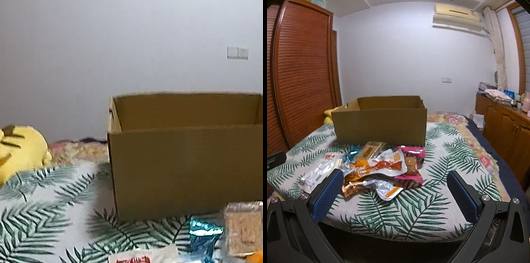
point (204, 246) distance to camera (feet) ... 0.9
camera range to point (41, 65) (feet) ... 6.8
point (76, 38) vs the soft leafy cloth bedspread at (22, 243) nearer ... soft leafy cloth bedspread at (22, 243)
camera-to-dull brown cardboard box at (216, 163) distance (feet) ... 1.1
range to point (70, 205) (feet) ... 1.4
